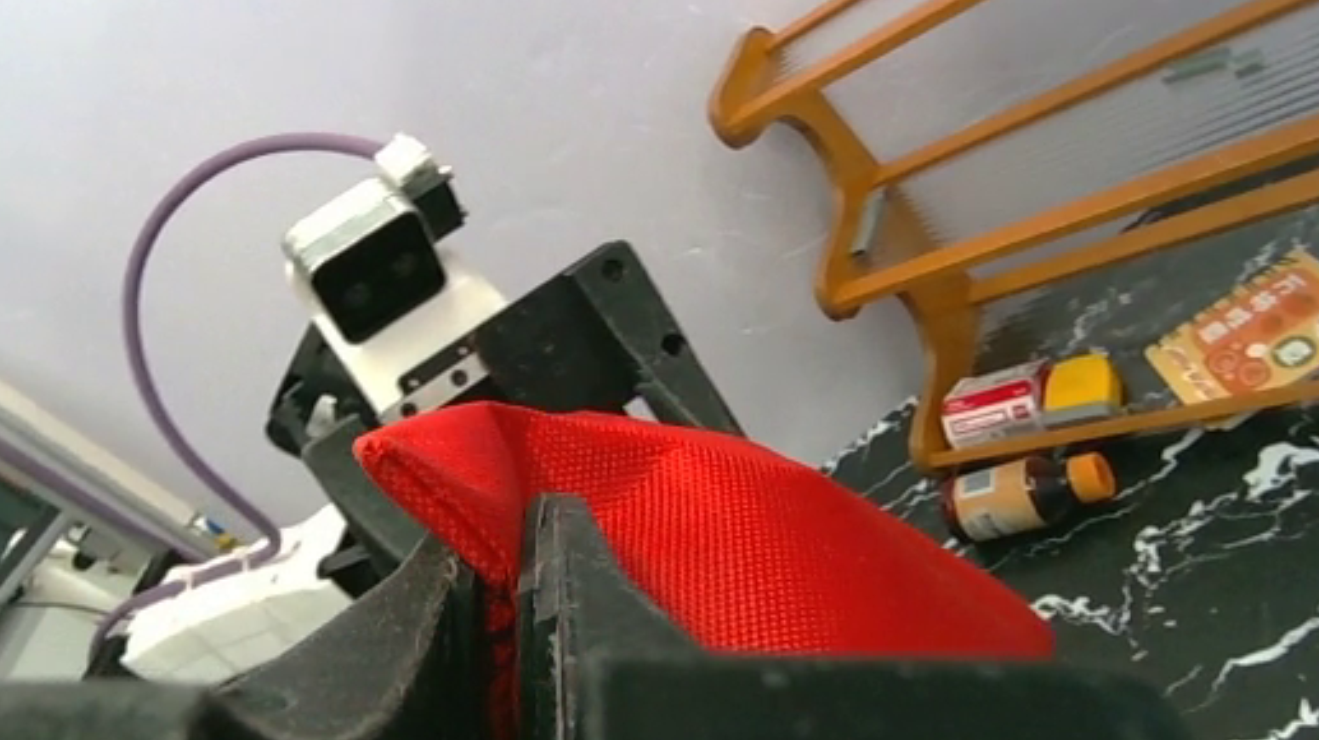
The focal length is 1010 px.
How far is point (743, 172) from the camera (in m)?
0.759
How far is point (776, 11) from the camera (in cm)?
70.4
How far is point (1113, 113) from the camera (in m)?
0.619
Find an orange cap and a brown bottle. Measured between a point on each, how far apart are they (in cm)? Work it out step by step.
Orange cap: pixel (1090, 475), depth ≈ 60.2 cm
Brown bottle: pixel (1029, 493), depth ≈ 61.9 cm
Offset in the image plane ≈ 3.2 cm
Depth offset = 61.9 - 60.2 = 1.7 cm
Straight-line distance = √(offset in the image plane² + depth offset²) = √(3.2² + 1.7²) = 3.6 cm
